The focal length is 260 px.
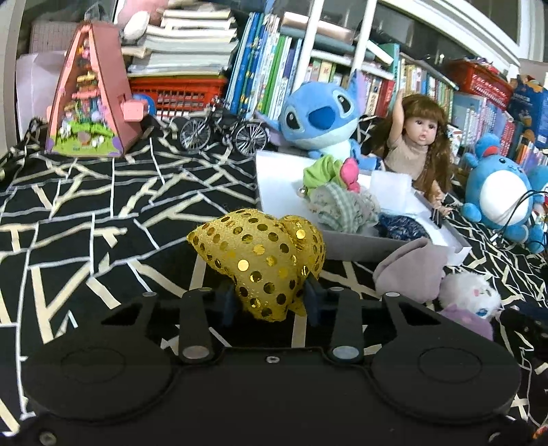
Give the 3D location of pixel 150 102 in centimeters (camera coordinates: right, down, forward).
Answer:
(-25.7, -24.0, 45.9)

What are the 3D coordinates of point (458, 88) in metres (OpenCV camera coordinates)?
(0.519, -0.357, 0.505)

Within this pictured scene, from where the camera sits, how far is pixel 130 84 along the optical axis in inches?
16.70

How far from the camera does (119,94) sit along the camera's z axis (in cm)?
35.9

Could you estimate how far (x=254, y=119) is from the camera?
0.480 meters

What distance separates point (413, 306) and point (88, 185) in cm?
37.1

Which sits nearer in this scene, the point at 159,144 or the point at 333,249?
the point at 333,249

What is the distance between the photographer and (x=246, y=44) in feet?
1.409

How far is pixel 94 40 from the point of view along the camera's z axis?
0.257 m

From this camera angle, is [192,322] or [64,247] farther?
[64,247]

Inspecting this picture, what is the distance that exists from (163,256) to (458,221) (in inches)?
22.10

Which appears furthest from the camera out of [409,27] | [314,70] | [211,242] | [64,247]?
[409,27]

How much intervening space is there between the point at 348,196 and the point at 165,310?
0.713 feet

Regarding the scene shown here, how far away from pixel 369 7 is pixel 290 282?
0.583 m

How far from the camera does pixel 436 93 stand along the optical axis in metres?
0.532

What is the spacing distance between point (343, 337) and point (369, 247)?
0.691 ft

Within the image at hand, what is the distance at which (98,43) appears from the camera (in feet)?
0.882

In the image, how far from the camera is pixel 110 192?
0.281 metres

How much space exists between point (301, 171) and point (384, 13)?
70.0cm

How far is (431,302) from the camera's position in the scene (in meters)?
0.226

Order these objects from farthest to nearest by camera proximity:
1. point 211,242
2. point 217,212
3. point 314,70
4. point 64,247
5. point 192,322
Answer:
point 314,70, point 217,212, point 64,247, point 211,242, point 192,322

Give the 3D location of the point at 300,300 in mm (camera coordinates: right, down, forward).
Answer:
(15, 44, 129)

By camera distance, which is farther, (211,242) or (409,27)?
(409,27)
